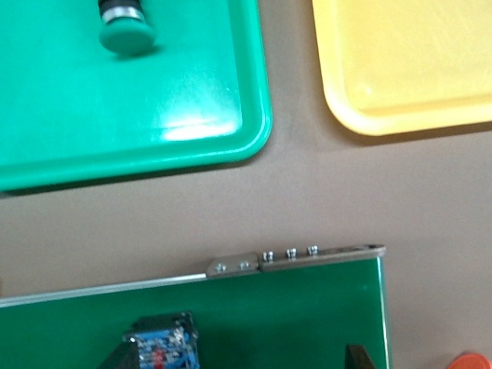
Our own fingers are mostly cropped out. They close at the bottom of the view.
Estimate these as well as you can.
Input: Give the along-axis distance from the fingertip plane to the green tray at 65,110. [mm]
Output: 131 millimeters
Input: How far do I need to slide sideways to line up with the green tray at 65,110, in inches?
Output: 5.8 inches to the left
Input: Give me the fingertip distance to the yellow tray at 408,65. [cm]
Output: 25.1 centimeters
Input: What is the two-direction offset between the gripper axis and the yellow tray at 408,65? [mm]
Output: 122 millimeters to the right, then 169 millimeters up
